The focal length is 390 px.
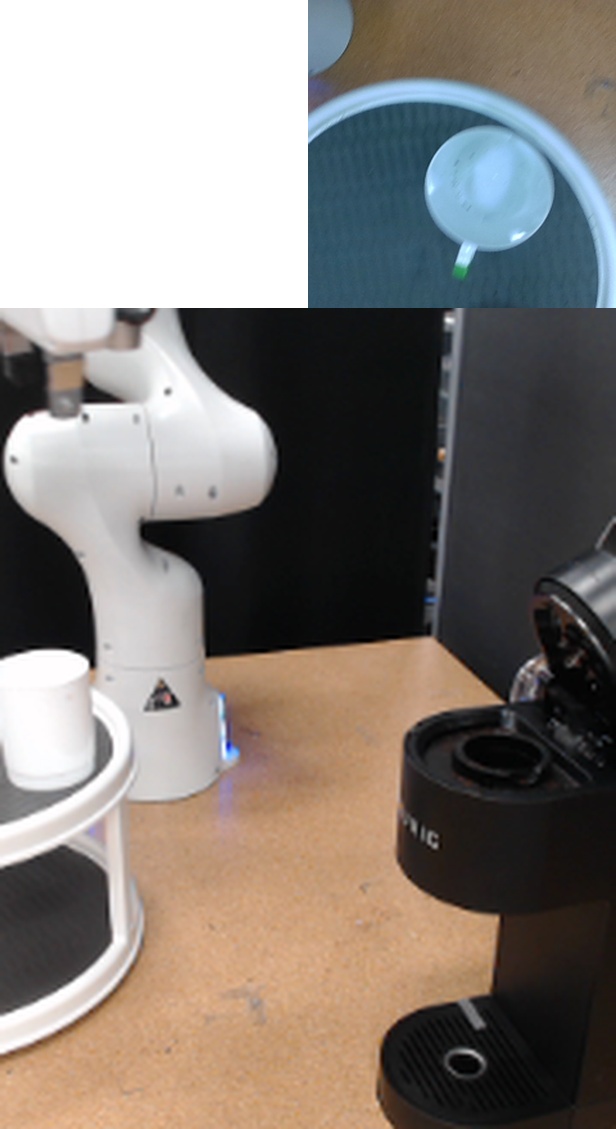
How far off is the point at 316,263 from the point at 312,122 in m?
0.116

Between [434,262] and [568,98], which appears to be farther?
[568,98]

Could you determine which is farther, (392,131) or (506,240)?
(392,131)

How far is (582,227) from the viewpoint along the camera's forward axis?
0.296 m

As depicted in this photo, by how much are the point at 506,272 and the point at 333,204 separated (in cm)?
15.0

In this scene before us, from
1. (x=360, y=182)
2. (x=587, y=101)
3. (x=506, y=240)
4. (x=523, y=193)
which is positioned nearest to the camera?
(x=506, y=240)

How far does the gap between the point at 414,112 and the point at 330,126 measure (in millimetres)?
71

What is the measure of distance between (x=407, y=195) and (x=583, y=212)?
137 millimetres

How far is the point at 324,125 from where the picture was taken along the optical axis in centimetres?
32.2

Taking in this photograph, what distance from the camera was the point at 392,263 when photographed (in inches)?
12.51

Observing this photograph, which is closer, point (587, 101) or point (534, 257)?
point (534, 257)

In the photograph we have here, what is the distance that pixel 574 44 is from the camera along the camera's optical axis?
473mm

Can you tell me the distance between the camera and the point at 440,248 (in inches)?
12.29

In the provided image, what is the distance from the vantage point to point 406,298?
1.036ft

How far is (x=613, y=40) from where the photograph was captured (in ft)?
1.536

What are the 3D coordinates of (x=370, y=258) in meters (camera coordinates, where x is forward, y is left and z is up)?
(0.320, 0.074, -0.085)

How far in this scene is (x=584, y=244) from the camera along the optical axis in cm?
29.5

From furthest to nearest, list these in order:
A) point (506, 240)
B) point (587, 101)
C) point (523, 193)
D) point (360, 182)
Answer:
point (587, 101) > point (360, 182) > point (523, 193) > point (506, 240)

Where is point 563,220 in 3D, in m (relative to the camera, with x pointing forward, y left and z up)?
(0.298, -0.077, -0.050)

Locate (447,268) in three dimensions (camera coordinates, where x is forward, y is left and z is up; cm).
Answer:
(31.1, 1.2, -9.1)

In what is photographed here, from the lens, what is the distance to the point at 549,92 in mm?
475

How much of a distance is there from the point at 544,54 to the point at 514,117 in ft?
0.702

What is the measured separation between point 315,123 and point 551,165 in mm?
191
